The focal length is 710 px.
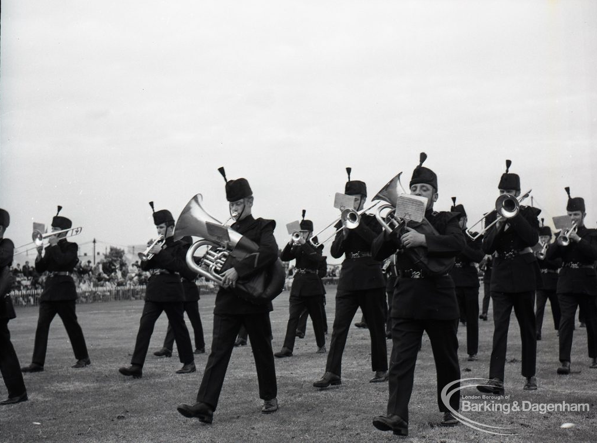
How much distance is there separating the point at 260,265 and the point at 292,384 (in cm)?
254

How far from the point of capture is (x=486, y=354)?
1126 cm

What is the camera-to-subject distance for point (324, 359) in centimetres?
1116

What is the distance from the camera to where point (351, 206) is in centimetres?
881

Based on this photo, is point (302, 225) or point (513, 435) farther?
point (302, 225)

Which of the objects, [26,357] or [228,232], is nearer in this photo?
[228,232]

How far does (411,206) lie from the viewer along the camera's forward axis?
611 cm

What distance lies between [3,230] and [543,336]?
1044cm

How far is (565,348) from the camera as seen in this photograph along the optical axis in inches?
365

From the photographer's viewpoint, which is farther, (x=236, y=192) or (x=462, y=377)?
(x=462, y=377)

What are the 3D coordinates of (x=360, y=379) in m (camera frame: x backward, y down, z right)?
(-9.12, 2.04, 0.80)

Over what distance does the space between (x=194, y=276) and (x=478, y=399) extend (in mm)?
5366

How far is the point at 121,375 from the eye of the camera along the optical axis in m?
9.99

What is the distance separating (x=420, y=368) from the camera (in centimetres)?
977

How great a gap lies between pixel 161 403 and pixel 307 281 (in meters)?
5.20

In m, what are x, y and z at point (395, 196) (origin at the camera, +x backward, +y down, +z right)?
(-7.53, -0.26, 1.04)

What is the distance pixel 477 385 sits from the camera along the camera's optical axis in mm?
7895

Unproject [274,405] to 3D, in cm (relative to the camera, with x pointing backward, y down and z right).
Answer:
(-733, 191, -25)

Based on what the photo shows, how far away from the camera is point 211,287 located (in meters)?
39.6

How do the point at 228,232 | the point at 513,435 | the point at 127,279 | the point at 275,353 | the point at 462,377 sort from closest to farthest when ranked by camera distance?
the point at 513,435 < the point at 228,232 < the point at 462,377 < the point at 275,353 < the point at 127,279

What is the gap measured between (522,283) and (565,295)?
6.92 feet

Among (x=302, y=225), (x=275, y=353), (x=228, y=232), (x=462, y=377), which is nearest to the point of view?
(x=228, y=232)

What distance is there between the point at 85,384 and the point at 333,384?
3323 millimetres
